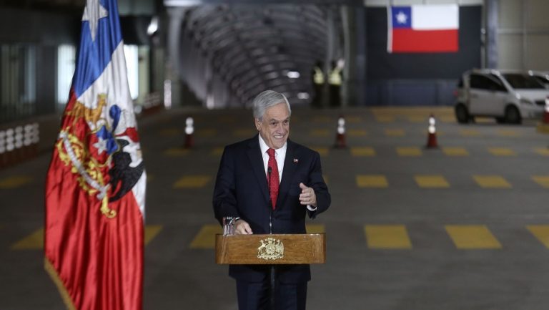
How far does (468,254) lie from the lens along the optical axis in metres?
30.9

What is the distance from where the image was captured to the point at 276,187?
15664 mm

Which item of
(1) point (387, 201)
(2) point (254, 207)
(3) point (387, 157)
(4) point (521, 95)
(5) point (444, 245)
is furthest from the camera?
(4) point (521, 95)

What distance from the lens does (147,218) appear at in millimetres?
37849

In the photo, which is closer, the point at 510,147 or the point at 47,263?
the point at 47,263

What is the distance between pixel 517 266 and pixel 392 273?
1.64 m

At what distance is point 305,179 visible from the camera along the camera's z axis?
15.7m

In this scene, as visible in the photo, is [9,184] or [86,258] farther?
[9,184]

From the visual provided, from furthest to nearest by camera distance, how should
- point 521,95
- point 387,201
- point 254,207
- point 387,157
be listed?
point 521,95, point 387,157, point 387,201, point 254,207

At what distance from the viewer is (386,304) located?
24.6 metres

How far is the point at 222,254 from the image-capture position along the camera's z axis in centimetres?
1475

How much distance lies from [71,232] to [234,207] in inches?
97.2

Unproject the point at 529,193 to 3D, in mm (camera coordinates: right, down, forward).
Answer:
(4165, 631, 43521)

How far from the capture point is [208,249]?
31.9 metres

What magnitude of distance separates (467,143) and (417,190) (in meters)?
20.8

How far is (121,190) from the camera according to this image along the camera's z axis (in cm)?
1821

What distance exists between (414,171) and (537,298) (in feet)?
86.1

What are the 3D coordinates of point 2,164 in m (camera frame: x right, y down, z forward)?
(-5.50, 0.19, 53.80)

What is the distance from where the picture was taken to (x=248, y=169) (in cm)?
1568

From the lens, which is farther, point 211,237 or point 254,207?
point 211,237

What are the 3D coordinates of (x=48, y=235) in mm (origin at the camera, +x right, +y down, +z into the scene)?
(-1513, 535, 17802)

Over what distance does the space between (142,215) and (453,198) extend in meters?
24.3

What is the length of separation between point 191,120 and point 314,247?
46.8 meters
